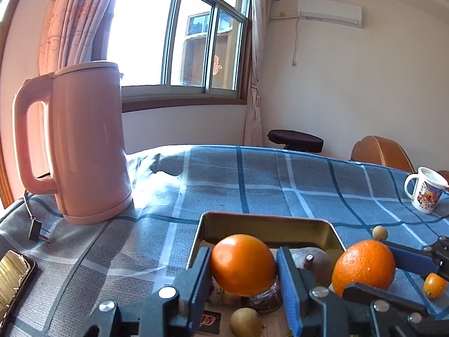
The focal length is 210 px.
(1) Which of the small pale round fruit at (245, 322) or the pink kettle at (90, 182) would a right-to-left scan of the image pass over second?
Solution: The pink kettle
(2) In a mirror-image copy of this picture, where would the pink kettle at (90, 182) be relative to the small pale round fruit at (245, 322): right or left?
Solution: Right
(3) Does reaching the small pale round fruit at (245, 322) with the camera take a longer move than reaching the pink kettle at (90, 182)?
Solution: No
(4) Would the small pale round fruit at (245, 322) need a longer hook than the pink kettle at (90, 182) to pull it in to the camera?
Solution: No
